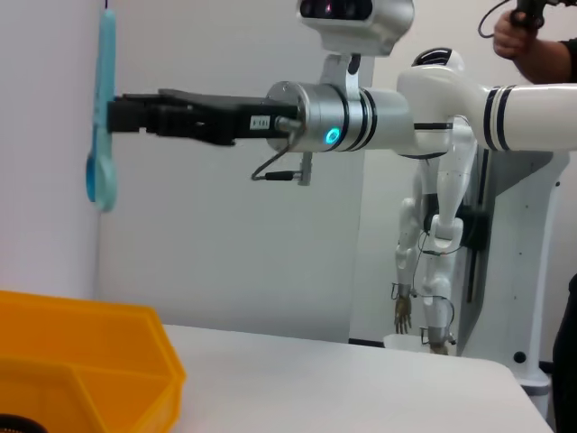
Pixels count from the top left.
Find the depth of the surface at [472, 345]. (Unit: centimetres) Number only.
199.9
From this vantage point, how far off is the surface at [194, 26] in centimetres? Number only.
79.9
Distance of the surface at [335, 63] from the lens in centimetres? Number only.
54.2
